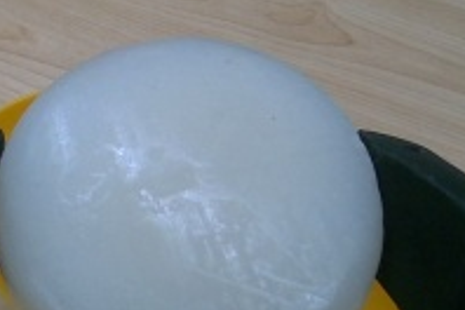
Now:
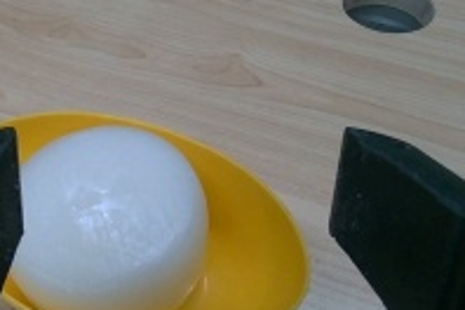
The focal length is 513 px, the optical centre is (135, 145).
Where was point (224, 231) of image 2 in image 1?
hidden
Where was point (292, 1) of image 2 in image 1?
out of view
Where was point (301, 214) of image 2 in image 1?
hidden
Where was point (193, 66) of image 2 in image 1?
[266, 15]
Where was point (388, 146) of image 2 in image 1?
on the gripper
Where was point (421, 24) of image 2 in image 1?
out of view
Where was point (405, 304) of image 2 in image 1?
on the gripper
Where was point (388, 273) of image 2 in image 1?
on the gripper
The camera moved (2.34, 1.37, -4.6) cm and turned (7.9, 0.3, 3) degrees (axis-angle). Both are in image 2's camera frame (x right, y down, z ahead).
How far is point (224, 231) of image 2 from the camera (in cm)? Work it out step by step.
Match in image 1: hidden, so can't triangulate
Depth ≈ 17.2 cm
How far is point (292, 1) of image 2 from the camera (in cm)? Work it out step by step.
Match in image 1: out of view, so can't triangulate
Depth ≈ 30.9 cm
